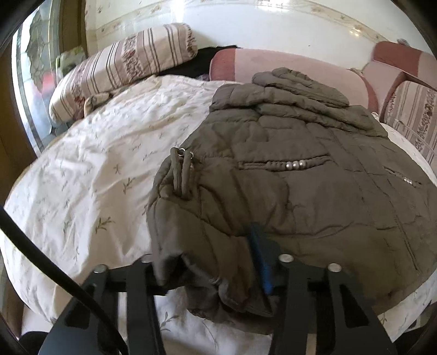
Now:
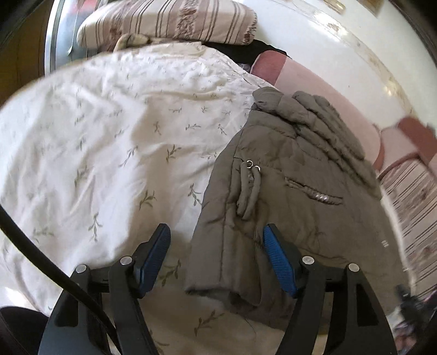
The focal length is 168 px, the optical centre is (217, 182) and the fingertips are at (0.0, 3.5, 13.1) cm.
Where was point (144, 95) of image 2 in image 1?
[108, 146]
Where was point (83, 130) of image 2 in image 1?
[68, 192]
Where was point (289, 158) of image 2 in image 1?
[244, 141]
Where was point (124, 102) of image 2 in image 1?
[94, 159]
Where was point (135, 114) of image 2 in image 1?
[99, 165]
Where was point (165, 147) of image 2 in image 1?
[120, 181]
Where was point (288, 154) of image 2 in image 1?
[244, 138]
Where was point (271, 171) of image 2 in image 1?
[219, 160]
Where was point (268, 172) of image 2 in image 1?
[213, 162]
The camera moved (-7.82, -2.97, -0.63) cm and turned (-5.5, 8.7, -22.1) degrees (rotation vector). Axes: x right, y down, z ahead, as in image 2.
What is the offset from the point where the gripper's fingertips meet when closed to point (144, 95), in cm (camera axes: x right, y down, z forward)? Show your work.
In image 1: (108, 146)
Lens distortion: too large to triangulate
Depth ≈ 23.1 cm
Right of the camera ≈ -11.9 cm
Down from the camera ≈ -14.3 cm
Offset = (right, down, depth) − fingertips = (-11.9, -14.3, 23.1) − (0.0, 3.5, 13.1) = (-11.9, -17.8, 10.0) cm
Is that point where the fingertips would close? no
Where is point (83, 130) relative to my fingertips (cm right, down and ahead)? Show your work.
In image 1: (68, 192)
Lens distortion: too large to triangulate
Depth ≈ 14.6 cm
Right of the camera ≈ -15.9 cm
Down from the camera ≈ -6.3 cm
Offset = (right, down, depth) − fingertips = (-15.9, -6.3, 14.6) − (0.0, 3.5, 13.1) = (-15.9, -9.8, 1.5) cm
Is that point where the fingertips would close? no
